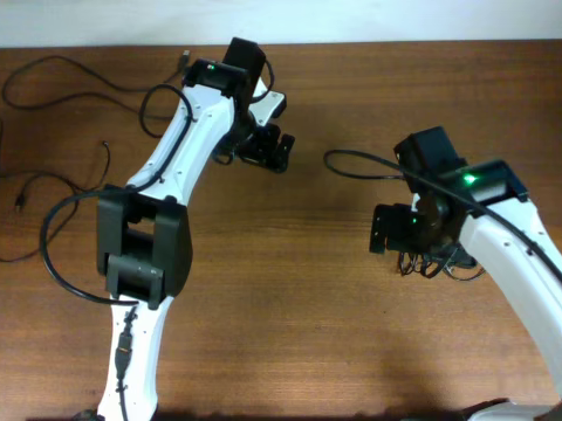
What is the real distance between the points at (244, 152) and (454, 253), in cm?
34.5
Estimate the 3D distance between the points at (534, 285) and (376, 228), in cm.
28.3
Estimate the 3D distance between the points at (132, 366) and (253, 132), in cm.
37.4
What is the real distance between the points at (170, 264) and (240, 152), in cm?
31.4
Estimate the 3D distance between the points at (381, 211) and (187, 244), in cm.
28.5
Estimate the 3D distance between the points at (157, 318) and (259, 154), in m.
0.32
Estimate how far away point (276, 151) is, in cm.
84.3
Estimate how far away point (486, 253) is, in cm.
50.9
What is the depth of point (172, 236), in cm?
54.9
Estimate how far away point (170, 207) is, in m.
0.55
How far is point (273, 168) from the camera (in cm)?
83.5
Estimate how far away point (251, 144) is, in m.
0.82
